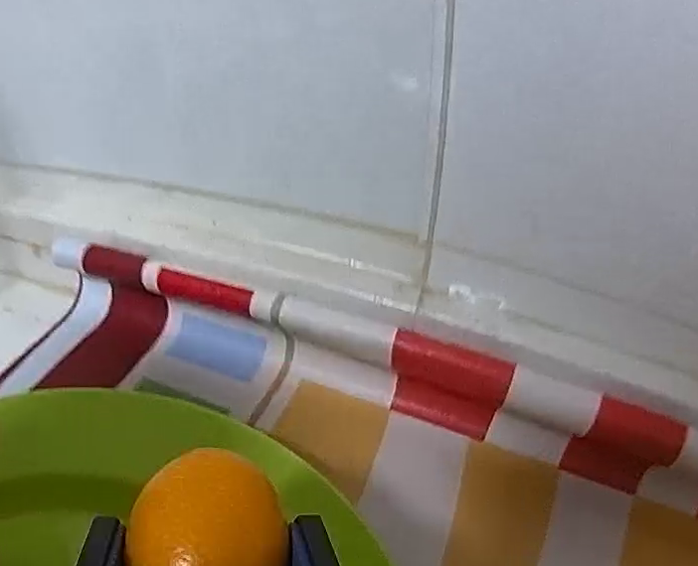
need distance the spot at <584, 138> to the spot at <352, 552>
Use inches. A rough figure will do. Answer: 5 inches
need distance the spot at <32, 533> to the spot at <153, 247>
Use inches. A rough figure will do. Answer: 5 inches
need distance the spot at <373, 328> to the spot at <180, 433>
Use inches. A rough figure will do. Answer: 3 inches
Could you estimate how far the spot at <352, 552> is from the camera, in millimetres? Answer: 163 millimetres
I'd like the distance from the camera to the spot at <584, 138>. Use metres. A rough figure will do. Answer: 0.17 metres
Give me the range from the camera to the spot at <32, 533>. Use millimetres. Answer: 166 millimetres
